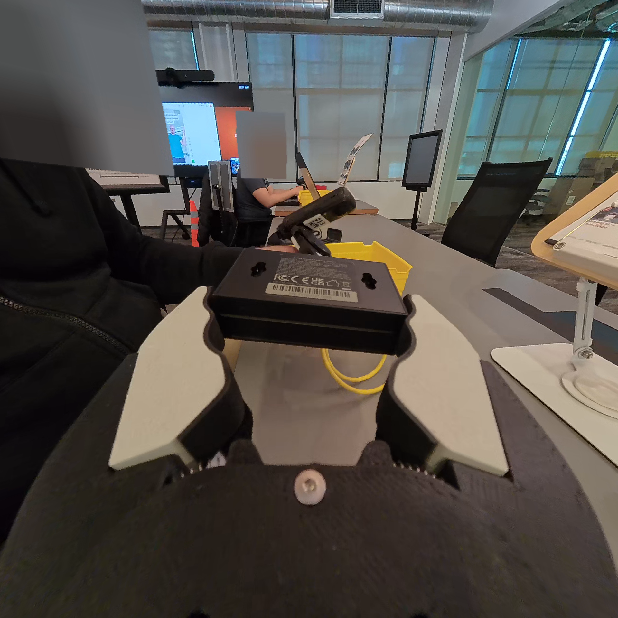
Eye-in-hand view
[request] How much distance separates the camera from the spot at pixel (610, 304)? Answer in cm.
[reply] around 202.2 cm
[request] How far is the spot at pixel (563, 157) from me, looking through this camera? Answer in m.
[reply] around 4.694 m
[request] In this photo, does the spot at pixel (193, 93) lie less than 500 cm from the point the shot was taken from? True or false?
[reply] true
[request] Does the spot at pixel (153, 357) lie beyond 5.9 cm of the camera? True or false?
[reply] true
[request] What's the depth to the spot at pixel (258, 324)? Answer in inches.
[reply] around 4.6 in
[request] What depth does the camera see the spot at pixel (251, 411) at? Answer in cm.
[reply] around 33.0 cm
